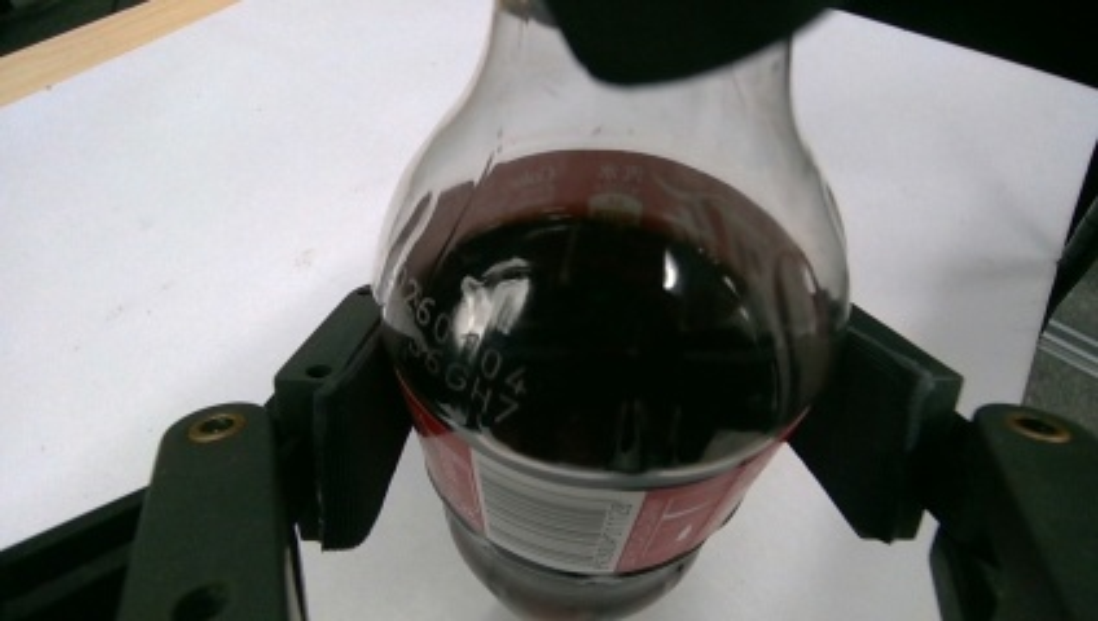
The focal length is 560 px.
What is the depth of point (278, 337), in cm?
22.9
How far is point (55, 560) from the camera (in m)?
0.061
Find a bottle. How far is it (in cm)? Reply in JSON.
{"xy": [612, 278], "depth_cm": 6.7}
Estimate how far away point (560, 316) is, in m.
0.067
